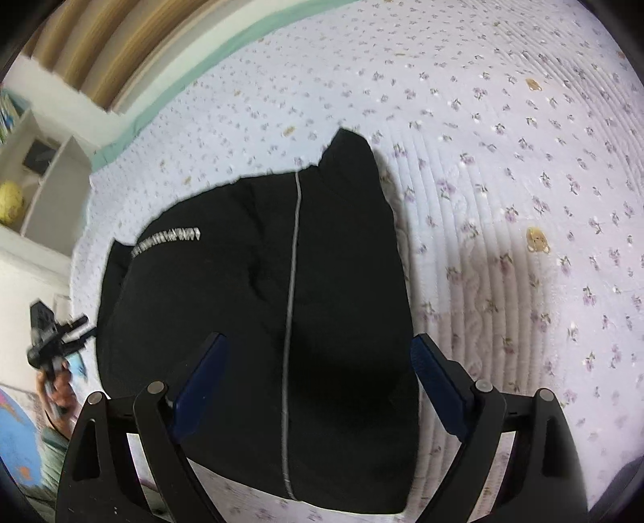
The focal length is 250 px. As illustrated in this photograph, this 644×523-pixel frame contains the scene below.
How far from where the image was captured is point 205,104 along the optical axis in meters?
0.50

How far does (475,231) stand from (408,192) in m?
0.07

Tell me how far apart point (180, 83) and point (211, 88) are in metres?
0.28

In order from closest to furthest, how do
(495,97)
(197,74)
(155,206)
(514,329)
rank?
(514,329) < (495,97) < (155,206) < (197,74)

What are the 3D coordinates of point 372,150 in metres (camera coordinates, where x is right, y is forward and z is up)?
(0.060, 0.253, 0.135)

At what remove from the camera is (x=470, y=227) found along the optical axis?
0.18 metres

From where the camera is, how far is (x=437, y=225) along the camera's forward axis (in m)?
0.20

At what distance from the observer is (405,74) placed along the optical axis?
26.0 centimetres

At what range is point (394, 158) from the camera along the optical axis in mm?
237

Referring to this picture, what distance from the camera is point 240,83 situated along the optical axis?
1.498 feet

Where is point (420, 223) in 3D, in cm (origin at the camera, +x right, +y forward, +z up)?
(9.1, 20.8, 4.2)

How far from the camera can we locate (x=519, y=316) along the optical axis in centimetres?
14.8

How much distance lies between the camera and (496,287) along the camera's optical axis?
16.3cm

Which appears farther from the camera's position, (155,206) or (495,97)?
(155,206)

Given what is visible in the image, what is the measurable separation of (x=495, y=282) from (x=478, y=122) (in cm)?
18.2

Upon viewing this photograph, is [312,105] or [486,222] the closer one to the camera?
[486,222]

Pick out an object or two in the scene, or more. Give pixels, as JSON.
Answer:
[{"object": "yellow ball", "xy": [10, 201]}, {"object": "pale floral quilt", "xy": [523, 161]}]

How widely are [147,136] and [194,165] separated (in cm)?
54.6
